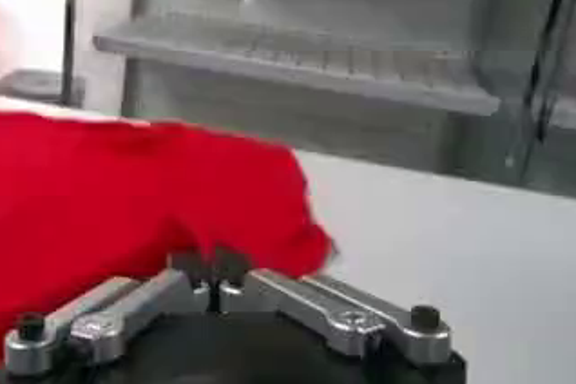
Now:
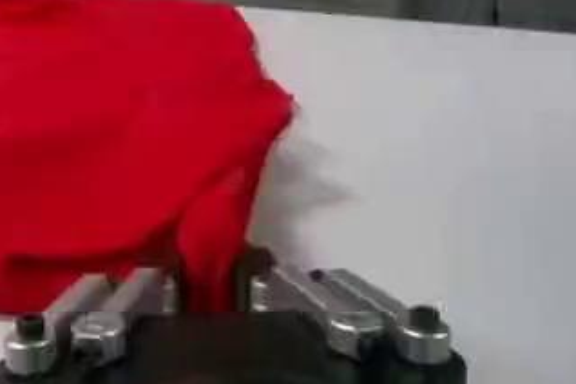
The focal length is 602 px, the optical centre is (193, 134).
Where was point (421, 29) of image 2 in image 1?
[449, 185]
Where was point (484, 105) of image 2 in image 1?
[493, 261]
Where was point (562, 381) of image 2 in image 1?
out of view
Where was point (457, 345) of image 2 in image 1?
out of view
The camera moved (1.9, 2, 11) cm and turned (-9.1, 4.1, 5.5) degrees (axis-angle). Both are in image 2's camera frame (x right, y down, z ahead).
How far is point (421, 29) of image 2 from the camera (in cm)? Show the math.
Match in image 1: (449, 185)
Lens distortion: small
Corrected for the turn = (449, 185) rotated by (9.1, -4.1, -5.5) degrees = (399, 67)
Disparity in y = 67 − 29 = 38 px
Pixels from centre = 67 − 134 = -67 px
Depth = (focal length × move down − pixels from centre × move ahead) / disparity = (602 × 2 − (-67) × 11) / 38 = (1204 − (-737)) / 38 = 1941 / 38 = 51.1 cm
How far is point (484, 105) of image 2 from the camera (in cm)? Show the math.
Match in image 1: (493, 261)
Lens distortion: small
Corrected for the turn = (493, 261) rotated by (9.1, -4.1, -5.5) degrees = (442, 136)
Disparity in x = 442 − 484 = -42 px
Pixels from centre = 442 − 193 = 249 px
Depth = (focal length × move right − pixels from centre × move ahead) / disparity = (602 × 1.9 − 249 × 11) / (-42) = (1143.8 − 2739) / (-42) = -1595.2 / (-42) = 38.0 cm
